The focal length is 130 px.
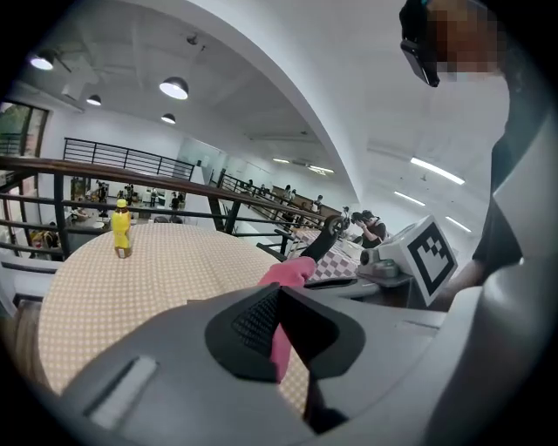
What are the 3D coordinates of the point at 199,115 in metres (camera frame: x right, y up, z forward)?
(-3.331, 4.367, 4.134)

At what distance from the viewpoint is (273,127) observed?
4862mm

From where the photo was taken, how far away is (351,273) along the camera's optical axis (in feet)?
4.377

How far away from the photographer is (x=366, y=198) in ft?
18.543

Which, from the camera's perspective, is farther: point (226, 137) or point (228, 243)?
point (226, 137)

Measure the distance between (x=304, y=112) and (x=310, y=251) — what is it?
1707 millimetres

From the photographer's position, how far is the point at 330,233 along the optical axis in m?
1.038

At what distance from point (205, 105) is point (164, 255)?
21.223 ft

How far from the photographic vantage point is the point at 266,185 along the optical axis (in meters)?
7.135

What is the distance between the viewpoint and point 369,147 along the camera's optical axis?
3558 millimetres

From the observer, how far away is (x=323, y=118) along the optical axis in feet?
4.988

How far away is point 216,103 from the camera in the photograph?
150.89 inches

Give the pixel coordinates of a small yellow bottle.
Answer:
(121, 228)

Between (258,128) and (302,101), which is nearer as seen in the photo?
(302,101)

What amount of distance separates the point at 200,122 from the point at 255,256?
6.622 metres

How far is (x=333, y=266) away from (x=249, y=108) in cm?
546.7

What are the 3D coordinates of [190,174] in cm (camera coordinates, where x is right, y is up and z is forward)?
(-428.9, 217.8, 550.8)

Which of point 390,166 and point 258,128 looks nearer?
point 390,166
